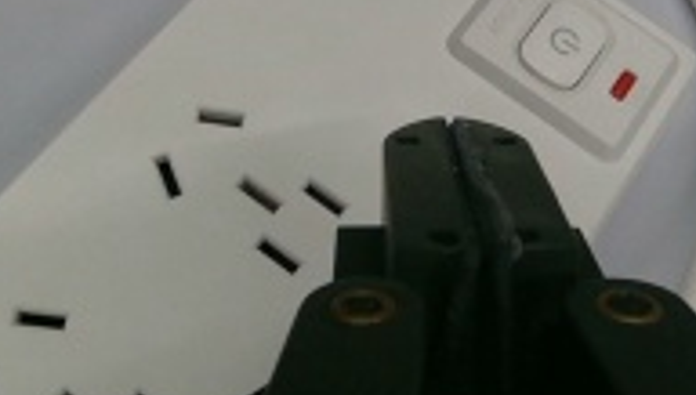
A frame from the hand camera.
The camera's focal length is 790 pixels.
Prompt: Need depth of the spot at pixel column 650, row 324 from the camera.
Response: 7.1 centimeters

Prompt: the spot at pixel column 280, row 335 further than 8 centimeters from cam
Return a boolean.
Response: True

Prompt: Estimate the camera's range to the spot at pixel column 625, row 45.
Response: 14.9 centimeters

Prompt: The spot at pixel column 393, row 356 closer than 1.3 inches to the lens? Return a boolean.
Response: False

